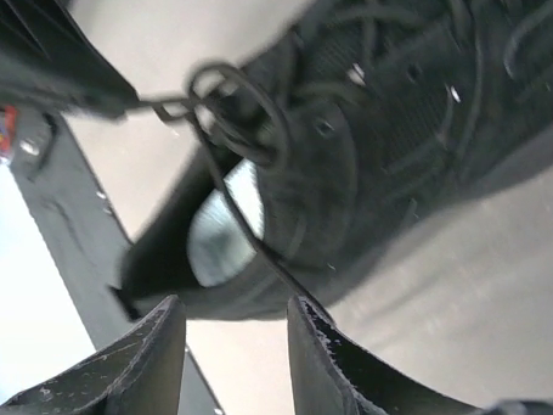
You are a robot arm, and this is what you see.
Query: Should the TCP slide left or right to align with the shoe at (449, 69)?
Result: right
Query: Along the gripper's pointing direction, would the shoe at (449, 69) lie beyond a 8 centimetres advance? (Y/N)
Result: N
